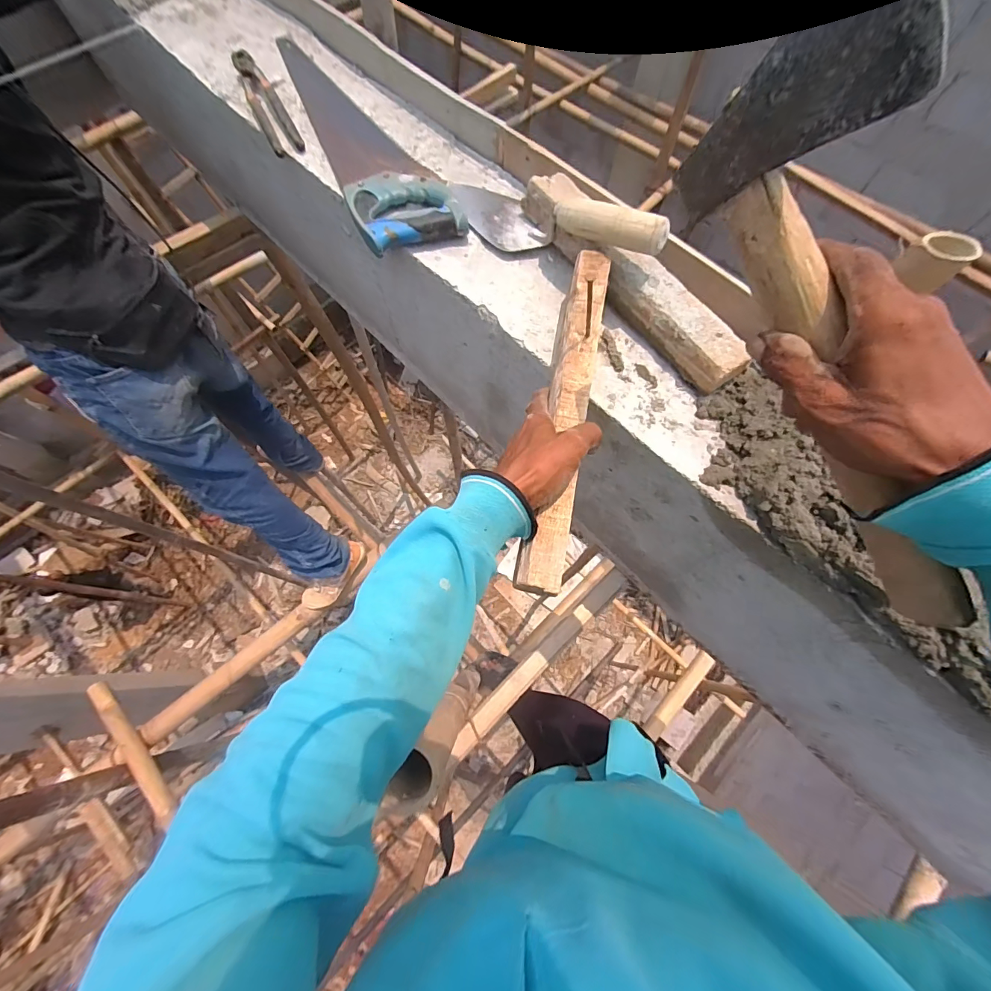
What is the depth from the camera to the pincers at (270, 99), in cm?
60.4
